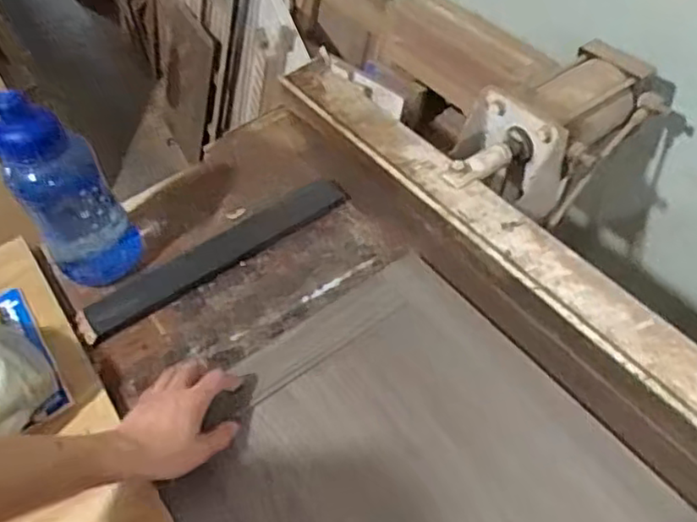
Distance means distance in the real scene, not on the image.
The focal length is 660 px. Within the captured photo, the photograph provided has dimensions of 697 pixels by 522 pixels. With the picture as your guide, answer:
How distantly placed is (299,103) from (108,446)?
612 millimetres

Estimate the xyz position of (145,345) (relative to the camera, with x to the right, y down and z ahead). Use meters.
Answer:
(-0.240, 0.100, 0.772)

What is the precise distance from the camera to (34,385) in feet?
2.164

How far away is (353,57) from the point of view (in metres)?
1.530

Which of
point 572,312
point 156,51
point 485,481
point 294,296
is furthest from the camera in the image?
point 156,51

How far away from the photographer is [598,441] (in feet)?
2.081

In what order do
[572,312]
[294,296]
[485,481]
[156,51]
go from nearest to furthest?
[485,481], [572,312], [294,296], [156,51]

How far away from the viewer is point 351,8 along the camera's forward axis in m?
1.502

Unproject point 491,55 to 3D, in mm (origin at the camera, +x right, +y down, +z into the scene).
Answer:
(290, -417, 1326)

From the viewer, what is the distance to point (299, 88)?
1.005 m

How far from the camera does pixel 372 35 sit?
143.1 centimetres

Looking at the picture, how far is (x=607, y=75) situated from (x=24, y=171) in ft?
2.454

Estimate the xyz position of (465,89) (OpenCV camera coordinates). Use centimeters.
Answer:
(24.8, -36.4, 138.5)

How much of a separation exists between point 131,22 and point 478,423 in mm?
2098

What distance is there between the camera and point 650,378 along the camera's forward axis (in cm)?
63.8

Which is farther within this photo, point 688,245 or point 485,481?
point 688,245

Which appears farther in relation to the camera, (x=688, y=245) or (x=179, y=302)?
(x=688, y=245)

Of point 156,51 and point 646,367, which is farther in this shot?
point 156,51

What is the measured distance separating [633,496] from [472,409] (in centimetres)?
16.6

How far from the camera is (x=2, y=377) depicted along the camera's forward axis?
632 millimetres

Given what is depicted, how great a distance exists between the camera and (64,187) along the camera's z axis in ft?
2.406

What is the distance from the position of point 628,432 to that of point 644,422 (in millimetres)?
22

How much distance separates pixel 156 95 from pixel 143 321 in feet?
5.972
